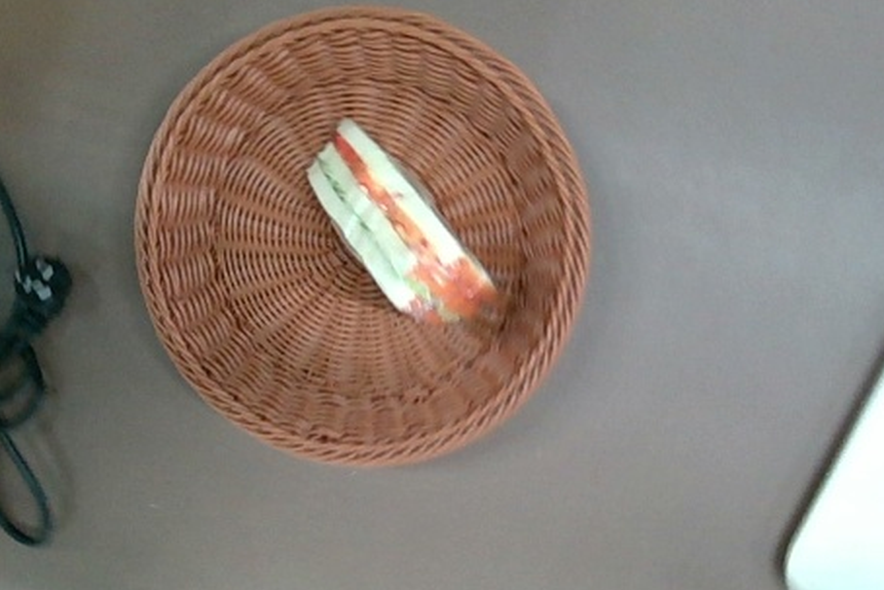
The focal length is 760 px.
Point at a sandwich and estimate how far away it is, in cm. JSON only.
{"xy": [400, 246], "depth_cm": 42.1}
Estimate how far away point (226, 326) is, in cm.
53.3
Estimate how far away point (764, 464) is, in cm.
56.8
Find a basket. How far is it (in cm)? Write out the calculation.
Position in the image: (238, 277)
Edge pixels: (362, 8), (362, 464)
Size in pixels = 464 - 8 = 456 px
Actual size ~ 29.0 cm
Depth = focal length * actual size / size in pixels = 760 * 29.0 / 456 = 48.3 cm
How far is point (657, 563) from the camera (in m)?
0.59
